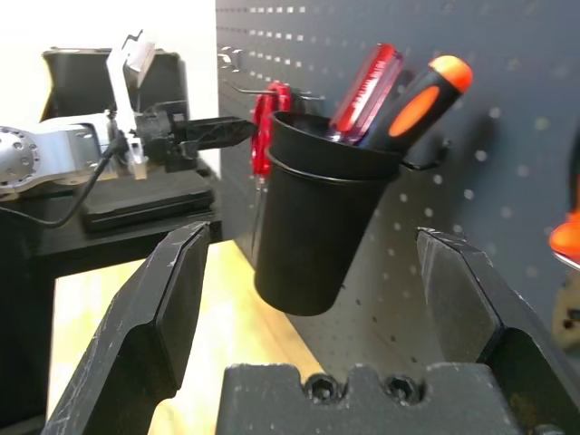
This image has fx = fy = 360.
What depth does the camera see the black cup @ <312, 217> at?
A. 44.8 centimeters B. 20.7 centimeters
B. 20.7 centimeters
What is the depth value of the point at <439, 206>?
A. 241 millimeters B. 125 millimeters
A. 241 millimeters
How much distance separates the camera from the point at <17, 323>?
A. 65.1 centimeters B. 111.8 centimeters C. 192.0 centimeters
A. 65.1 centimeters
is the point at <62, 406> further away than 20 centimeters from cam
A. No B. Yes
A. No
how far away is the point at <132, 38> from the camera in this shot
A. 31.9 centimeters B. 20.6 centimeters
A. 31.9 centimeters
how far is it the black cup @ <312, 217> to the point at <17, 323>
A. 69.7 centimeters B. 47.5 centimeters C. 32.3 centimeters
A. 69.7 centimeters
